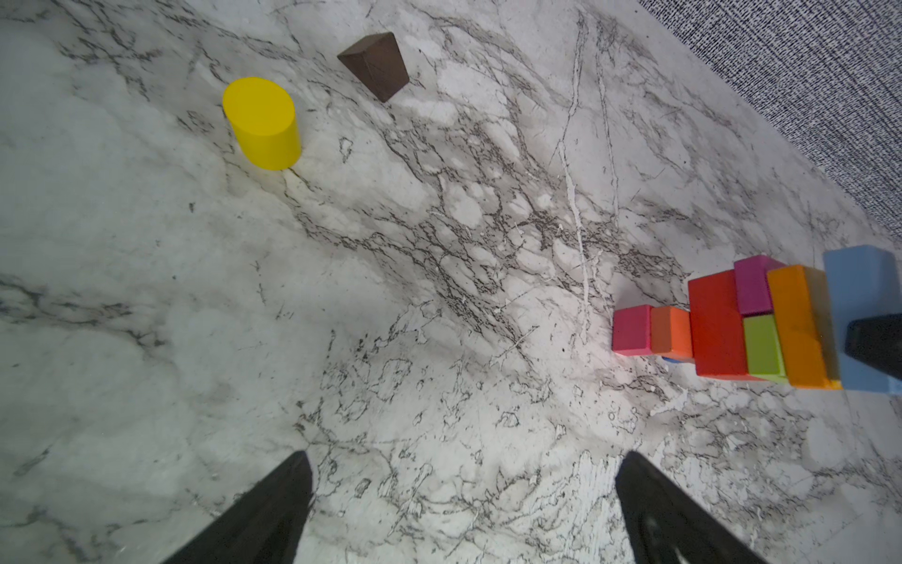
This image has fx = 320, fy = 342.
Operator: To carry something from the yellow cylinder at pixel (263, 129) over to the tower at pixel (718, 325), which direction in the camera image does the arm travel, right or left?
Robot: Right.
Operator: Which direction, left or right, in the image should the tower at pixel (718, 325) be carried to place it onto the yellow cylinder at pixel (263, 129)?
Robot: Left.
